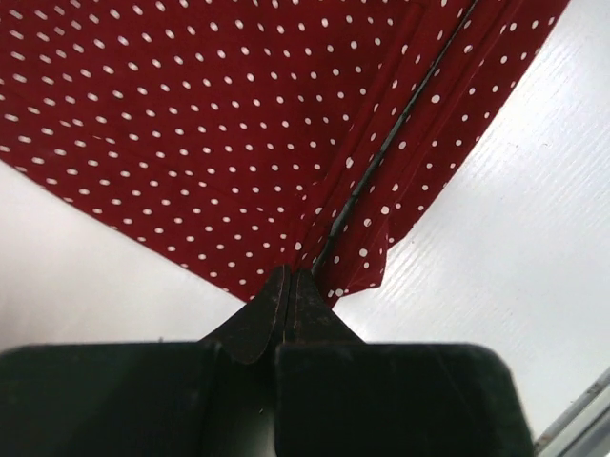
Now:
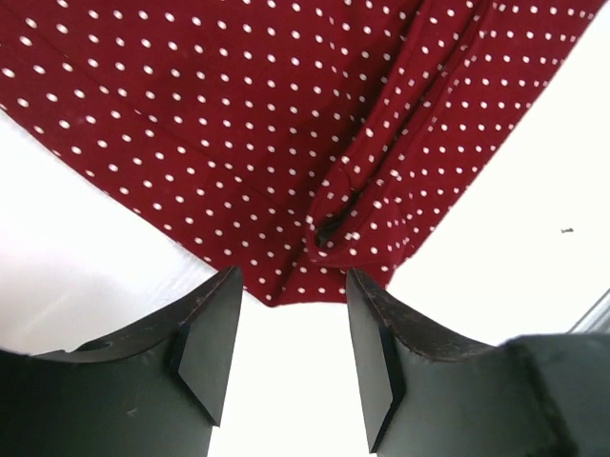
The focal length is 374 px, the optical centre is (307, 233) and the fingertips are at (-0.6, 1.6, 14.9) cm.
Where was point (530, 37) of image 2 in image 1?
out of view
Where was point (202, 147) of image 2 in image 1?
[162, 160]
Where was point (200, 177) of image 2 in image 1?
[168, 189]
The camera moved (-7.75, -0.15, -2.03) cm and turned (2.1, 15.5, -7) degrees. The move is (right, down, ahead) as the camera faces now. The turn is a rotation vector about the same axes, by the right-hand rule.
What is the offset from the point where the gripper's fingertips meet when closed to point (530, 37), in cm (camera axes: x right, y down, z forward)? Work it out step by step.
Same point in image 1: out of view, so can't triangulate
Depth by eye ~ 22.3 cm
Right of the camera ~ 13.5 cm
Down from the camera ~ -11.9 cm
From the fingertips = (right, down, depth) - fingertips = (13.5, -11.9, 22.3) - (-0.6, 1.6, 14.9) = (14.1, -13.5, 7.4) cm
If I closed now, would that point be between the fingertips? no
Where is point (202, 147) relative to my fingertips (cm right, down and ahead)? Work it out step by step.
Same point in image 1: (162, 160)
Lens distortion: small
Corrected for the turn = (162, 160) rotated by (-2.1, -15.5, 7) degrees = (42, 137)
Shift in x = 42 - 202 = -160 px
Pixels from centre = 42 - 307 = -265 px
Depth = (focal length * move right - pixels from centre * move ahead) / shift = (374 * (-7.75) - (-265) * (-2.03)) / (-160) = (-2898.5 - 537.95) / (-160) = -3436.45 / (-160) = 21.5 cm
Right of the camera = (x - centre x) * depth / focal length = (202 - 307) * 21.5 / 374 = -6.0 cm
Down from the camera = (y - centre y) * depth / focal length = (147 - 233) * 21.5 / 374 = -4.9 cm
From the fingertips = (right, down, depth) - fingertips = (-6.0, -4.9, 21.5) - (-0.6, 1.6, 14.9) = (-5.4, -6.5, 6.6) cm
If I closed now, would that point be between the fingertips? no
